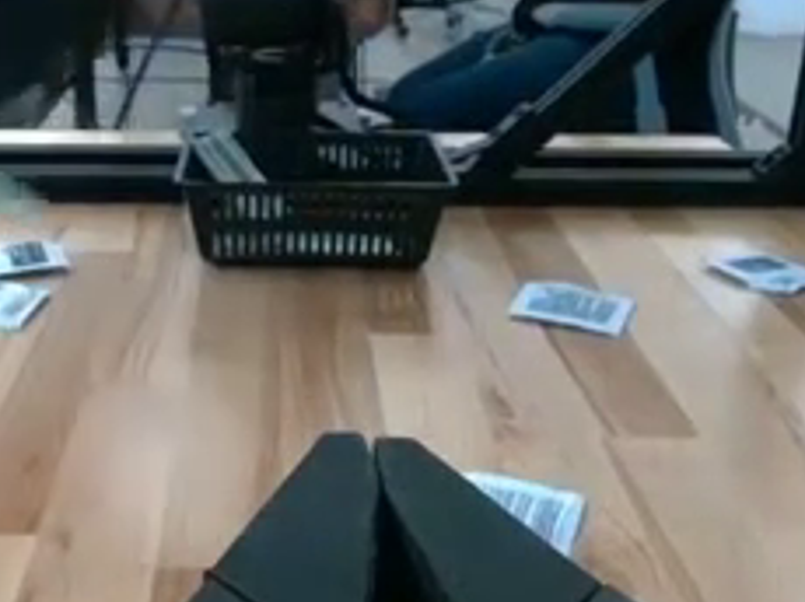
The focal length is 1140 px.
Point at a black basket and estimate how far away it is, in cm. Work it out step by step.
Location: (348, 204)
Endpoints: (187, 201), (446, 201)
Span in pixels = 446 − 187 = 259 px
Actual span ≈ 14.4 cm
Depth = focal length × actual span ÷ span in pixels = 1140 × 14.4 ÷ 259 = 63.4 cm
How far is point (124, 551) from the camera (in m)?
0.401
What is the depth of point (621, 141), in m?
0.818
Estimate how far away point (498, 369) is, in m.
0.537
